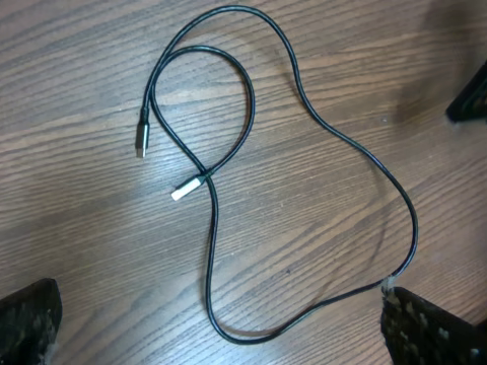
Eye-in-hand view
Operator: hand lined up w/ the metal-tipped plug at x=190, y=186 to within 29 mm?
Robot: nope
Operator: How far ahead of the fingertips, along the gripper's axis, is the metal-tipped plug at x=190, y=186 in millimeters? Number only.
Robot: 195
